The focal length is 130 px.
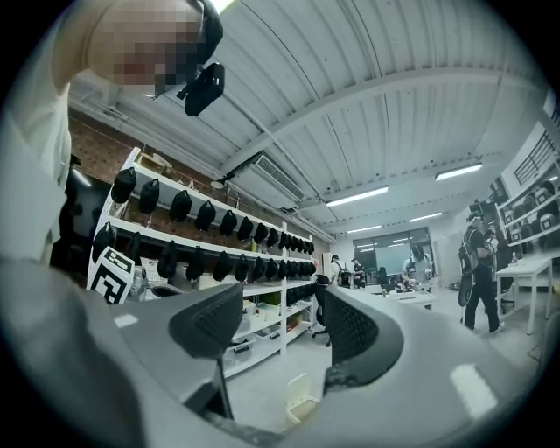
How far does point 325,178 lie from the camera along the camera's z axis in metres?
2.40

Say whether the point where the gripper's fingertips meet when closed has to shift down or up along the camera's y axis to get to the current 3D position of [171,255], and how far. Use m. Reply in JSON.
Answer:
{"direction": "down", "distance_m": 0.183}

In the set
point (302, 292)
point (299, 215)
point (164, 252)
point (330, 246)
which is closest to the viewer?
point (164, 252)

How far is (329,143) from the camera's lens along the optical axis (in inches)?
64.50

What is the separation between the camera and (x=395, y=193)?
2557mm

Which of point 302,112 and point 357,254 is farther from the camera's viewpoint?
point 357,254

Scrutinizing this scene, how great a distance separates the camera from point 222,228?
3.851 ft

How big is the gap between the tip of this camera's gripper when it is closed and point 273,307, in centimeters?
184.8

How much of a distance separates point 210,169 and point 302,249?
2.00m

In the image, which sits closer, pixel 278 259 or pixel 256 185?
pixel 278 259

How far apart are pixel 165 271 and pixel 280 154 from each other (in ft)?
6.59

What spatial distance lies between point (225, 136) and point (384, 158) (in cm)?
248.8

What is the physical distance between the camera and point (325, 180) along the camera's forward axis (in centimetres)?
244.4

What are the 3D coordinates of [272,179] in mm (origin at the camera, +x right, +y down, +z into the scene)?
(-147, -720, 2144)

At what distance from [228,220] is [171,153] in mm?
1338

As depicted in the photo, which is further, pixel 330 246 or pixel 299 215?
pixel 330 246

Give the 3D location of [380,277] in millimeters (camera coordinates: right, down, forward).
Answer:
(3823, 2130, 4206)

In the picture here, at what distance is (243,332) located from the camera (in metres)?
1.07

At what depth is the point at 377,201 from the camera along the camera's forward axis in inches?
117.94

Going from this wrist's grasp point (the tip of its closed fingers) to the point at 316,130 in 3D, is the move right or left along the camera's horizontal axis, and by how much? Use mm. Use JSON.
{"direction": "right", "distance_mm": 457}

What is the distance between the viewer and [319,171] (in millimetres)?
2216

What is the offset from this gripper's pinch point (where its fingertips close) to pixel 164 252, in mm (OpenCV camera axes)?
(-817, 155, 632)

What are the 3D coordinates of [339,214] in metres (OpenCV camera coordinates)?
(1.807, -0.252, 3.945)

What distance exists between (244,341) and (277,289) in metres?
0.76

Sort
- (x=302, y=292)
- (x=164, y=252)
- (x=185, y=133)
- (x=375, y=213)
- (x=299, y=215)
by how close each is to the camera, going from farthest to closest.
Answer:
1. (x=375, y=213)
2. (x=299, y=215)
3. (x=302, y=292)
4. (x=185, y=133)
5. (x=164, y=252)

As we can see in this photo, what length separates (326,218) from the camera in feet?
13.94

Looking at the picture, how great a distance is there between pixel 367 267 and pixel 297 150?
5.25 meters
